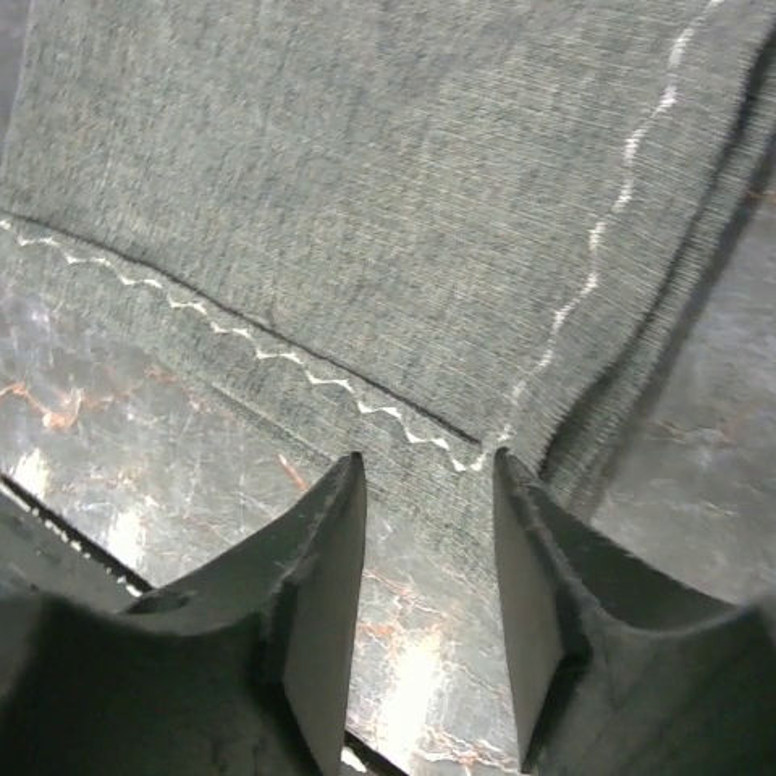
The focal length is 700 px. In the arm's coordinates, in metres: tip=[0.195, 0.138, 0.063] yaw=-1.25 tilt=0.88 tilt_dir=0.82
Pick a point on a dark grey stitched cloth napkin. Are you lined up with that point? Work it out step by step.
Dark grey stitched cloth napkin: at (385, 201)
Where the gripper would land if it went straight down: (523, 428)
Gap right in the image ≈ -0.045 m
Gap up in the image ≈ 0.064 m
Image right, in the arm's axes = (cos(yaw), sin(yaw)) = (cos(-1.25), sin(-1.25)) = (0.315, -0.949)
Image up, in the arm's axes = (-sin(yaw), cos(yaw)) = (0.949, 0.315)
Move = gap right × image right + gap up × image up = -0.045 × (0.315, -0.949) + 0.064 × (0.949, 0.315) = (0.047, 0.063) m
Goal = tip + move = (0.195, 0.138) + (0.047, 0.063) = (0.242, 0.201) m
Length of the move = √(0.047² + 0.063²) = 0.079 m
Lined up (within 0.02 m)? 0.079 ≥ 0.02, so no
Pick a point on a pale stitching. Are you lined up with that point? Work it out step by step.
Pale stitching: at (241, 332)
Where the gripper would land if it went straight down: (523, 428)
Gap right in the image ≈ -0.104 m
Gap up in the image ≈ 0.024 m
Image right, in the arm's axes = (cos(yaw), sin(yaw)) = (cos(-1.25), sin(-1.25)) = (0.315, -0.949)
Image up, in the arm's axes = (-sin(yaw), cos(yaw)) = (0.949, 0.315)
Move = gap right × image right + gap up × image up = -0.104 × (0.315, -0.949) + 0.024 × (0.949, 0.315) = (-0.010, 0.106) m
Goal = tip + move = (0.195, 0.138) + (-0.010, 0.106) = (0.185, 0.244) m
Length of the move = √((-0.010)² + 0.106²) = 0.106 m
Lined up (within 0.02 m)? 0.106 ≥ 0.02, so no
